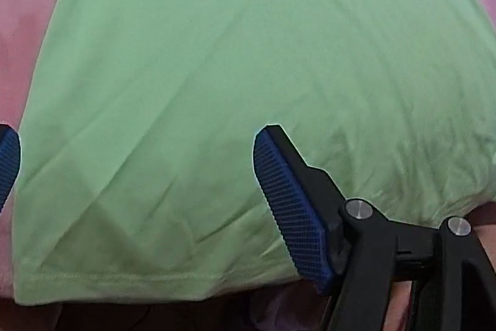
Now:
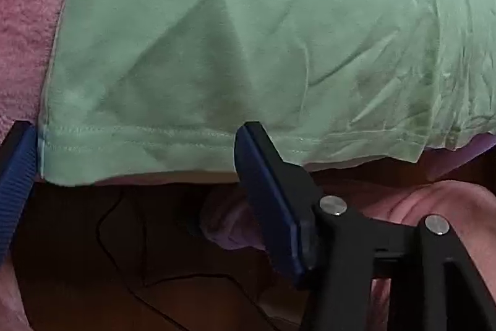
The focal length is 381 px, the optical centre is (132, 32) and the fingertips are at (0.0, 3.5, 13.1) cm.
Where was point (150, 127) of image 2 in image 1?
[80, 274]
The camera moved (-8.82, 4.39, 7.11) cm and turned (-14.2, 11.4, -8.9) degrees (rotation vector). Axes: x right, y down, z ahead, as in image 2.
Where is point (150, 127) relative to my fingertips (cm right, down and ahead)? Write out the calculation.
Same point in image 1: (80, 274)
Lens distortion: too large to triangulate
Depth ≈ 11.0 cm
Right of the camera = (x − centre x) × depth ÷ focal length = (150 − 132) × 11.0 ÷ 381 = 0.5 cm
Down from the camera = (y − centre y) × depth ÷ focal length = (127 − 32) × 11.0 ÷ 381 = 2.7 cm
From the fingertips = (right, down, depth) − fingertips = (0.5, 2.7, 11.0) − (0.0, 3.5, 13.1) = (0.5, -0.8, -2.1) cm
Would the fingertips close on that exact spot? maybe
